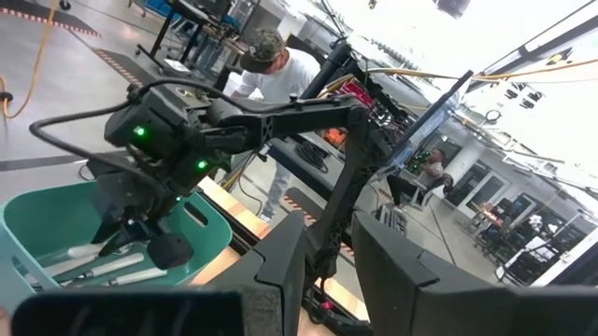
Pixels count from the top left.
> Quick sanity check: is the green bin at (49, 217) closer than 10in to the end effector tips? Write 1 for yes and 0 for no.
0
